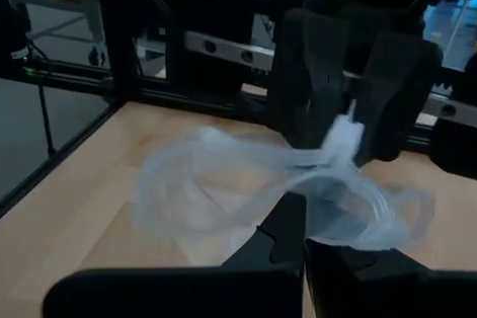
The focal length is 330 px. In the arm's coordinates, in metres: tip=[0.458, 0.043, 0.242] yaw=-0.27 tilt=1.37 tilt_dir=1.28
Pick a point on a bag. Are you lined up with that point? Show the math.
Bag: pixel (302, 188)
Where the gripper would land if lowered straight down: (303, 200)
Error right in the picture ≈ -0.002 m
Error up in the picture ≈ -0.004 m
Picture right, in the arm's axes = (cos(yaw), sin(yaw)) = (cos(-0.27), sin(-0.27)) = (0.964, -0.267)
Picture up, in the arm's axes = (-sin(yaw), cos(yaw)) = (0.267, 0.964)
Move = error right × picture right + error up × picture up = -0.002 × (0.964, -0.267) + (-0.004) × (0.267, 0.964) = (-0.003, -0.003) m
Target = tip + move = (0.458, 0.043) + (-0.003, -0.003) = (0.455, 0.040) m
Distance to move = √((-0.003)² + (-0.003)²) = 0.004 m
Lined up (within 0.02 m)? 0.004 < 0.02, so yes
